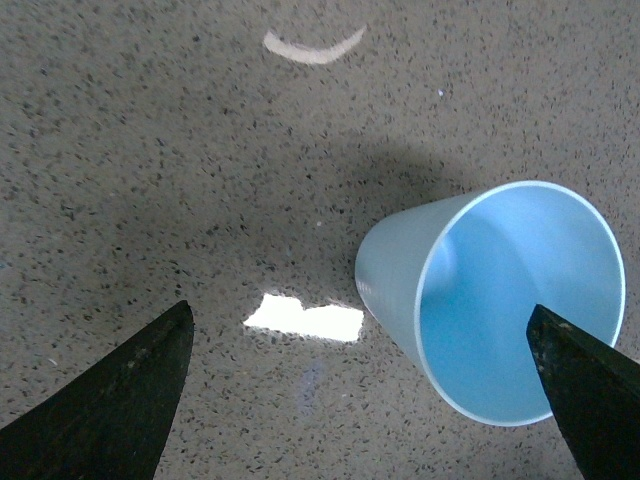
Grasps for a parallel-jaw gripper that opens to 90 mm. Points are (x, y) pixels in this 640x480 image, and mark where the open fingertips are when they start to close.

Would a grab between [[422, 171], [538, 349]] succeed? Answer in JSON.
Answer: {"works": true}

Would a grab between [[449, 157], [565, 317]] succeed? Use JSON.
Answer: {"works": true}

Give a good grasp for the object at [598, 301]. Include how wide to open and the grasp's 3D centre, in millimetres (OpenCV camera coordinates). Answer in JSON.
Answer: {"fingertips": [[434, 406], [495, 171]], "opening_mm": 90, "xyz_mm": [54, 16, 147]}

